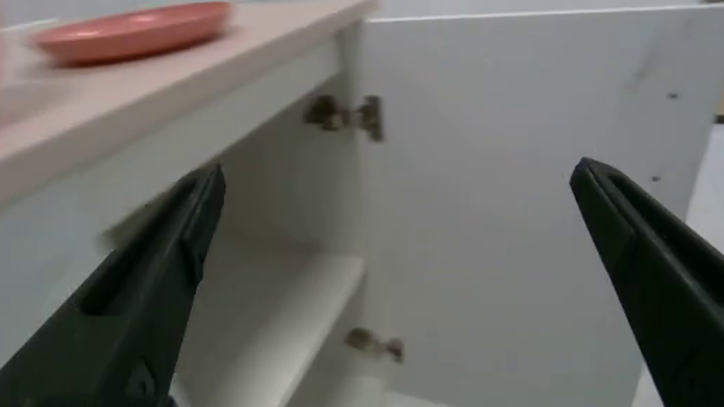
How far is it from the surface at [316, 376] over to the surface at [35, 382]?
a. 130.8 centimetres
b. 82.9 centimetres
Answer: b
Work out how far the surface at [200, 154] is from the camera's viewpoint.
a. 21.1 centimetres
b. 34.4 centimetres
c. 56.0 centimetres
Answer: b
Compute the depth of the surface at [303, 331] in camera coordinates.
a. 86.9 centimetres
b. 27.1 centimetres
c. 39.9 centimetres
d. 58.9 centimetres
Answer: d
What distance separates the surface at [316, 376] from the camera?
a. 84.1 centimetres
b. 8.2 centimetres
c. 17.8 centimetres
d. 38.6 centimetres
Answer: a
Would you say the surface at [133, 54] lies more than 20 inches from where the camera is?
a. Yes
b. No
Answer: b
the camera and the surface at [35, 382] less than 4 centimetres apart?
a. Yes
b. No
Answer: b
